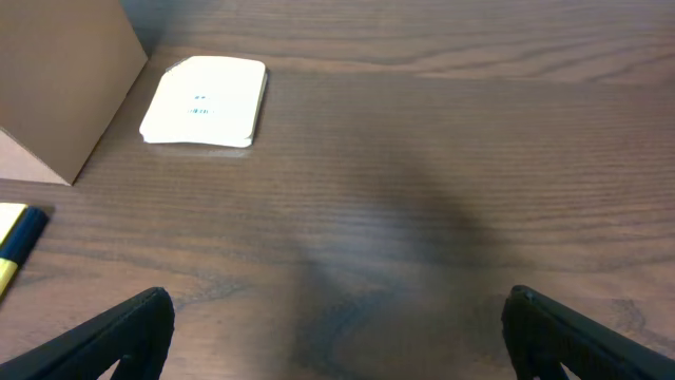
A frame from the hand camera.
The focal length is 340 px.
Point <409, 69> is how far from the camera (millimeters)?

290

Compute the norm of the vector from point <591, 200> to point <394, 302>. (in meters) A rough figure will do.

0.15

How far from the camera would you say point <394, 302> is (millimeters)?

187

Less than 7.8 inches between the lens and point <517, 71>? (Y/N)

N

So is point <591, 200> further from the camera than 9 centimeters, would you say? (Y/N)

Y

